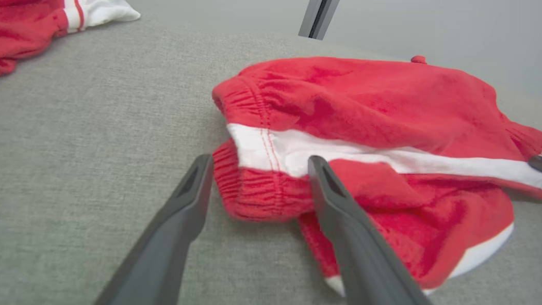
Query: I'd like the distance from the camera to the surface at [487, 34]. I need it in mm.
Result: It's 661 mm away.
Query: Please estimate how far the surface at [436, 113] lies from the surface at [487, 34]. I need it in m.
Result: approx 0.733 m
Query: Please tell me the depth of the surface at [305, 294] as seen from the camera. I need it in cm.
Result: The camera is 11.9 cm from the surface at [305, 294].
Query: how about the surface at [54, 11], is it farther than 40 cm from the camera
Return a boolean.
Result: False
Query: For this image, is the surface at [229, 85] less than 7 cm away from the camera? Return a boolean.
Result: False
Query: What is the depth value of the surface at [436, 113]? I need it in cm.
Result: 18.4 cm.
